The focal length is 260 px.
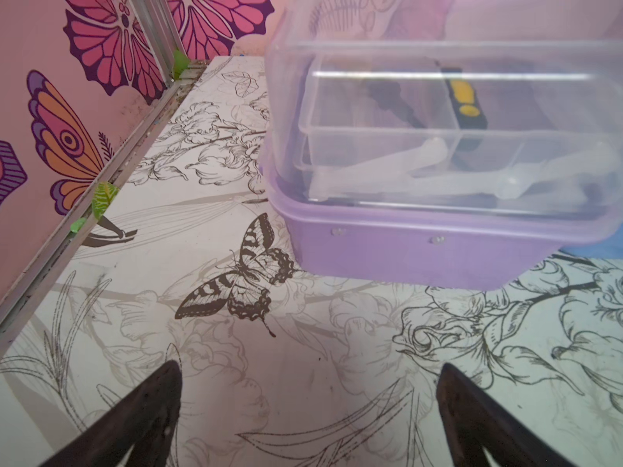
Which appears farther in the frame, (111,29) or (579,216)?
(111,29)

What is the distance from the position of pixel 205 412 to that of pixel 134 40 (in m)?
0.441

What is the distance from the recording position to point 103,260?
0.651 feet

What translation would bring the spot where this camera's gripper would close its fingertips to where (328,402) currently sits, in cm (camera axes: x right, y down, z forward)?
(0.9, 3.5, 4.4)

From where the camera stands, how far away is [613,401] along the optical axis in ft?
0.434

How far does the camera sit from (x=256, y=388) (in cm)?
14.6

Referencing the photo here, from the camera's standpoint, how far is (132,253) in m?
0.199

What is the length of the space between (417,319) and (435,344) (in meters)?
0.016

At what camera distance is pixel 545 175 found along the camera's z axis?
0.101m

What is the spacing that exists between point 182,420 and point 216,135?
0.763 feet

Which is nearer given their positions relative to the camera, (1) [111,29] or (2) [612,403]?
(2) [612,403]

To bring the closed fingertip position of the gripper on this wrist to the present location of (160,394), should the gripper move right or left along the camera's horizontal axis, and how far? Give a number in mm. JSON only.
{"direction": "left", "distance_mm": 49}

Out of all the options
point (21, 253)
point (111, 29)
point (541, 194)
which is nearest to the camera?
point (541, 194)

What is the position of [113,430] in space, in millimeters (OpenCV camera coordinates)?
(-50, 47, 67)

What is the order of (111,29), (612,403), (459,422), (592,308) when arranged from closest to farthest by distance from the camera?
(459,422), (612,403), (592,308), (111,29)

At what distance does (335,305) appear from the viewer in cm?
16.8

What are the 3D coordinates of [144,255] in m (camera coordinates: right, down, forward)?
(-0.126, 0.016, 0.198)

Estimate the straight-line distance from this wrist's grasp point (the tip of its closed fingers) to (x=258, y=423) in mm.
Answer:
66

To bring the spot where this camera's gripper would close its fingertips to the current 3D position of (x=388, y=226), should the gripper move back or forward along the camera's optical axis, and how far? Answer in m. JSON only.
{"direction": "forward", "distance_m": 0.021}

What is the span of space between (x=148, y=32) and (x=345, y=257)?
0.441 m

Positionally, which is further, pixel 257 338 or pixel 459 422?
pixel 257 338

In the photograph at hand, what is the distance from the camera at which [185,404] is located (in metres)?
0.144

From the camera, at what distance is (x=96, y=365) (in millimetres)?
158

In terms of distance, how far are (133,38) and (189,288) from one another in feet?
1.219

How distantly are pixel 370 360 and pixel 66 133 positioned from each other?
14.33 inches

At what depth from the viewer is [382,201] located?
0.117m

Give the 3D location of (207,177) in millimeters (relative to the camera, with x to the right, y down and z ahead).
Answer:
(-95, -48, 238)
